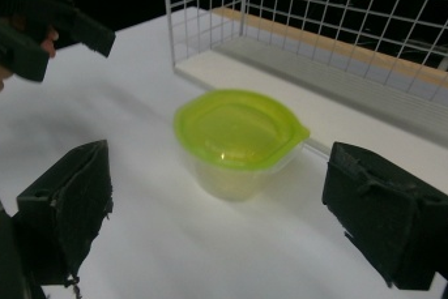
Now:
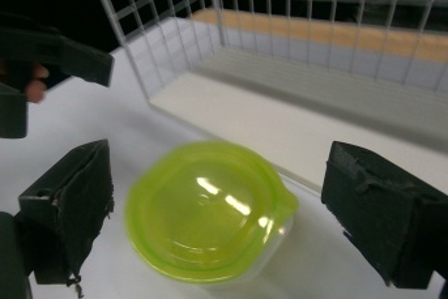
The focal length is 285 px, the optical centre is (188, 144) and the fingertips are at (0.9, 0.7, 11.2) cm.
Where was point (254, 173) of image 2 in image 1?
[276, 116]
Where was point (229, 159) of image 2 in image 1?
[257, 105]
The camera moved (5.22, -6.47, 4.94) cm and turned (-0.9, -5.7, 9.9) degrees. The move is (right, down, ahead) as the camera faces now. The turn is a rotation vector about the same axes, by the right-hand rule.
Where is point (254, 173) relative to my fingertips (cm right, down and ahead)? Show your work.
Match in image 1: (276, 116)
Lens distortion: small
Without the rotation = (276, 116) rotated by (0.9, 5.7, -9.9) degrees = (301, 93)
Disparity in y = 93 - 173 = -80 px
Pixels from centre = 93 - 144 = -51 px
Depth = (focal length * move down - pixels from centre * move ahead) / disparity = (285 * (-6.47) - (-51) * 4.94) / (-80) = (-1843.95 - (-251.94)) / (-80) = -1592.01 / (-80) = 19.9 cm
Right of the camera = (x - centre x) * depth / focal length = (254 - 188) * 19.9 / 285 = 4.6 cm
Down from the camera = (y - centre y) * depth / focal length = (173 - 144) * 19.9 / 285 = 2.0 cm
Offset = (right, down, depth) - fingertips = (4.6, 2.0, 19.9) - (0.9, 0.7, 11.2) = (3.7, 1.3, 8.7) cm
If I closed now, would that point be between the fingertips? no
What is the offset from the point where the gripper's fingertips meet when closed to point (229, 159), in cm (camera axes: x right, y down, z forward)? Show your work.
Match in image 1: (257, 105)
Lens distortion: small
Without the rotation = (257, 105) rotated by (0.9, 5.7, -9.9) degrees = (279, 85)
Disparity in y = 85 - 159 = -74 px
Pixels from centre = 85 - 144 = -59 px
Depth = (focal length * move down - pixels from centre * move ahead) / disparity = (285 * (-6.47) - (-59) * 4.94) / (-74) = (-1843.95 - (-291.46)) / (-74) = -1552.49 / (-74) = 21.0 cm
Right of the camera = (x - centre x) * depth / focal length = (229 - 188) * 21.0 / 285 = 3.0 cm
Down from the camera = (y - centre y) * depth / focal length = (159 - 144) * 21.0 / 285 = 1.1 cm
Offset = (right, down, depth) - fingertips = (3.0, 1.1, 21.0) - (0.9, 0.7, 11.2) = (2.1, 0.4, 9.8) cm
If I closed now, would that point be between the fingertips? no
